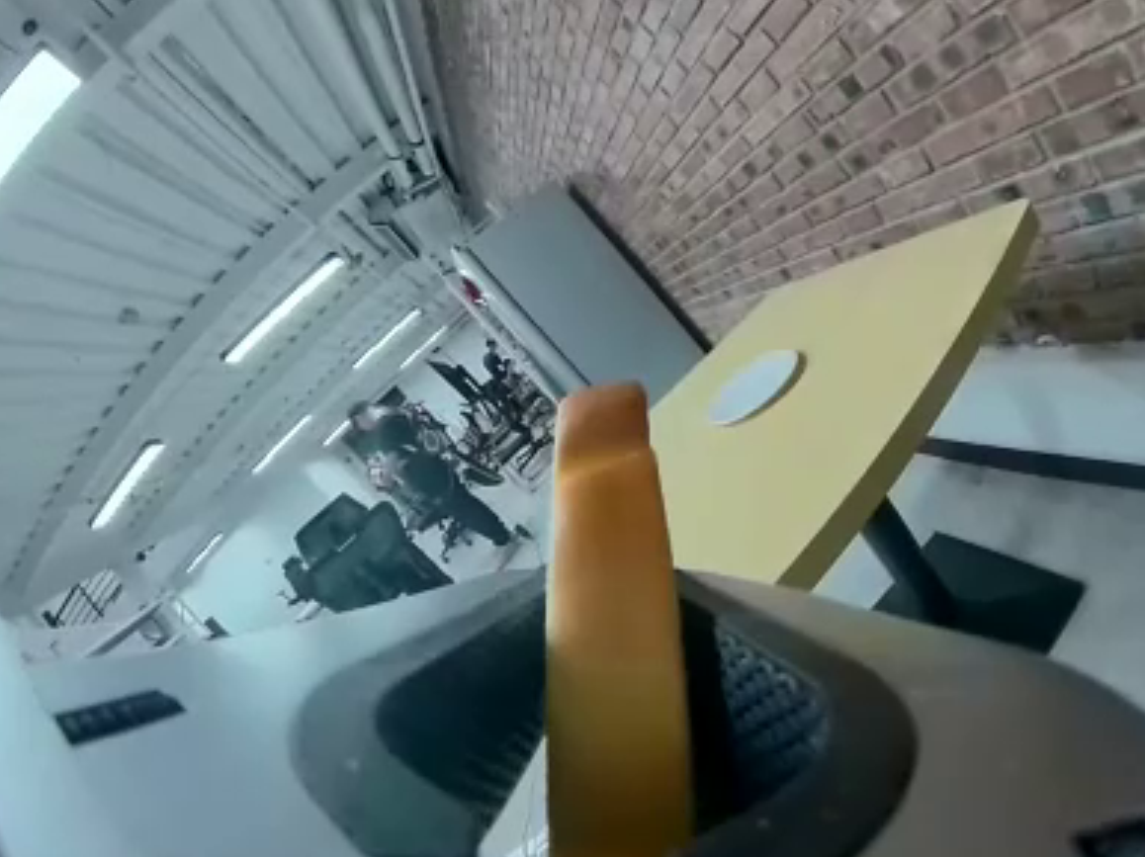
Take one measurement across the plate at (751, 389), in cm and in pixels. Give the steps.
Actual size ≈ 14.3 cm
Edges: (721, 422), (792, 350)
Size in pixels = √((792 - 721)² + (422 - 350)²) = 101 px
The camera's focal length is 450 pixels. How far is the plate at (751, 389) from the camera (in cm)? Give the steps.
Depth = focal length · actual size / size in pixels = 450 · 14.3 / 101 = 63.7 cm
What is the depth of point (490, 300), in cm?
194.6
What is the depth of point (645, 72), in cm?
107.6
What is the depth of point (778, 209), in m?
1.093
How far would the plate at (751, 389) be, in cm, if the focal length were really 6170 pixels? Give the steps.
Depth = focal length · actual size / size in pixels = 6170 · 14.3 / 101 = 873.6 cm
